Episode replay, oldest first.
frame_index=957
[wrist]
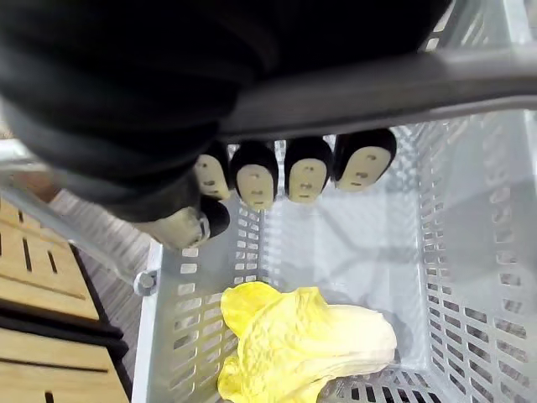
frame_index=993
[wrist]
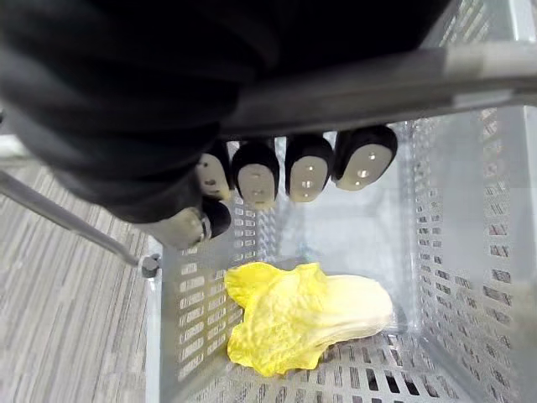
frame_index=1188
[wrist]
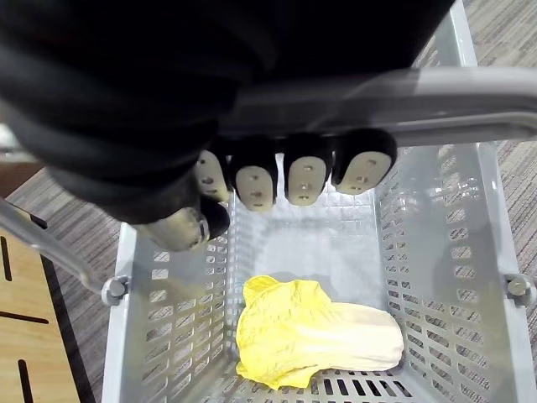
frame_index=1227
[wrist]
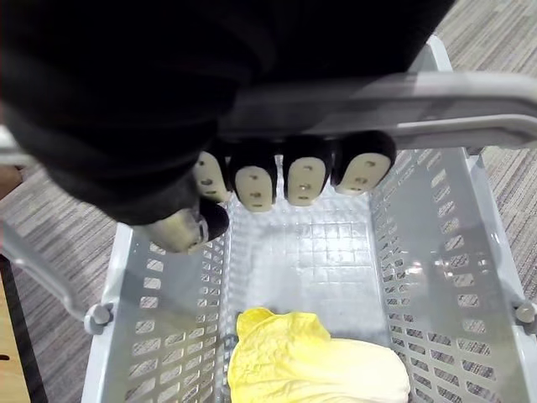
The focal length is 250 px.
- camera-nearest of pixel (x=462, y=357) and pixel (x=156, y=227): Pixel (x=156, y=227)
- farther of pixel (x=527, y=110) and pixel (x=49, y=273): Pixel (x=49, y=273)
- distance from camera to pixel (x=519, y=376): 122 mm
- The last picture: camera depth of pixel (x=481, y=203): 152 mm
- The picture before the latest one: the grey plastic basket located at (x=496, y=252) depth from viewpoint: 143 mm
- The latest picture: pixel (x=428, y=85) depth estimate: 65 mm
